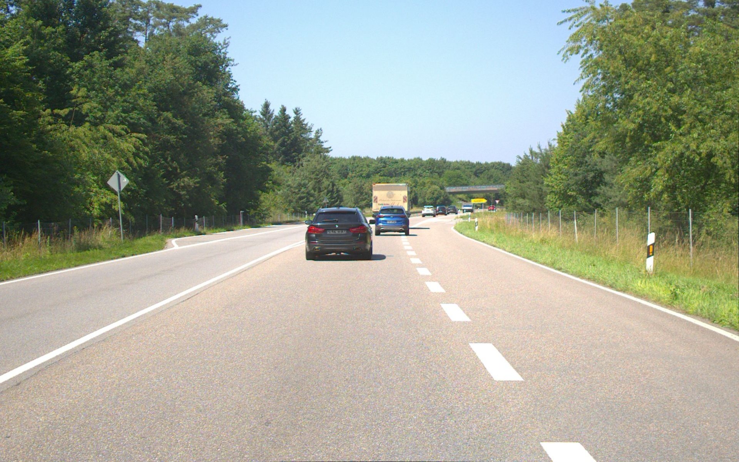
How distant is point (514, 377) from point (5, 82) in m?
42.4

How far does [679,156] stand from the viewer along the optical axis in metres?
39.0

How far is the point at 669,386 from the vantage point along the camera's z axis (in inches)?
435

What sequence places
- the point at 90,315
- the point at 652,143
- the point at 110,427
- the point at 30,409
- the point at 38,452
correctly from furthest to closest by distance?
the point at 652,143, the point at 90,315, the point at 30,409, the point at 110,427, the point at 38,452

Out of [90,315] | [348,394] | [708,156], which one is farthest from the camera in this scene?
[708,156]

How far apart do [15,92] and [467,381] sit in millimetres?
44886

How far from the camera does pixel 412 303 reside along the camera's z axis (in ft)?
65.4

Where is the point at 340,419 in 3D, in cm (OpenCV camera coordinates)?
(-18, 134, 920)

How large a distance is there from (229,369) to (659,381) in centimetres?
383

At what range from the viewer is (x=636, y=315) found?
18.2 m

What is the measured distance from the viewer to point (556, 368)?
12136 mm

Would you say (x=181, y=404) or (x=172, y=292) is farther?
(x=172, y=292)

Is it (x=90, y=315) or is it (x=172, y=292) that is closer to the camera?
(x=90, y=315)

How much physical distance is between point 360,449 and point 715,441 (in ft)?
7.52

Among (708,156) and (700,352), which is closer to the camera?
(700,352)

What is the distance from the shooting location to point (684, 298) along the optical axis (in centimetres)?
1969

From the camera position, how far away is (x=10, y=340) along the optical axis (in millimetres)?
14535

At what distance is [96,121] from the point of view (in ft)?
227

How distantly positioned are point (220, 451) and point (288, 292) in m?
14.7

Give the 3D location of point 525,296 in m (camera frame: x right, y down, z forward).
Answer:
(2.64, 1.15, 21.87)

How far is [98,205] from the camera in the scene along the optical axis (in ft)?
203

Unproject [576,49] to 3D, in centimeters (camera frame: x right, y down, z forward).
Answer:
(656, -549, 4133)

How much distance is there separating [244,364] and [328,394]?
7.01 feet
